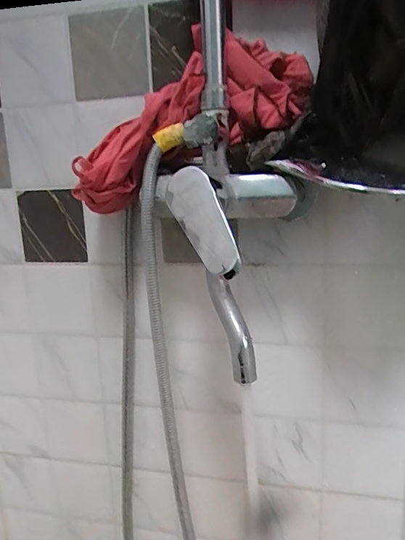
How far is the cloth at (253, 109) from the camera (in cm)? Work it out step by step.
Endpoints: (73, 193), (312, 72)
Physical span ~ 27.1 cm
Span in the image = sqrt((312 - 73)**2 + (193 - 72)**2) = 268 px
Focal length ~ 430 px
Distance from the camera = focal length * physical span / span in the image = 430 * 27.1 / 268 = 43.5 cm
